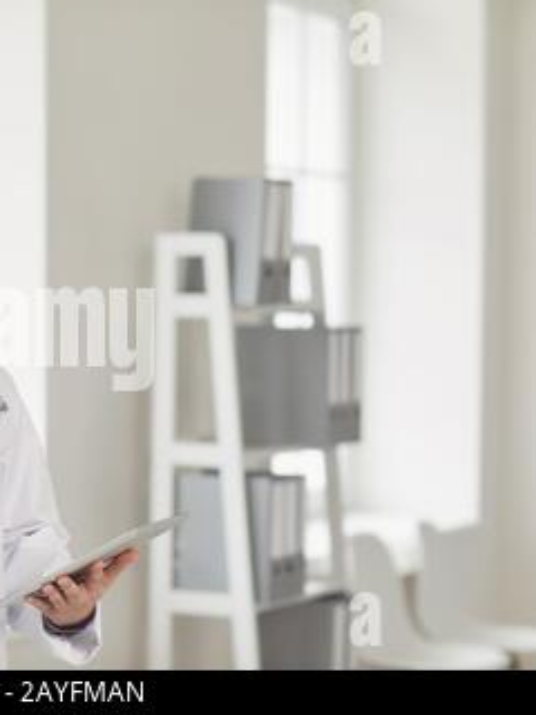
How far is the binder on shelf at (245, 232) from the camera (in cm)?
603.0
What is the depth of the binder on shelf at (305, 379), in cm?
618.4
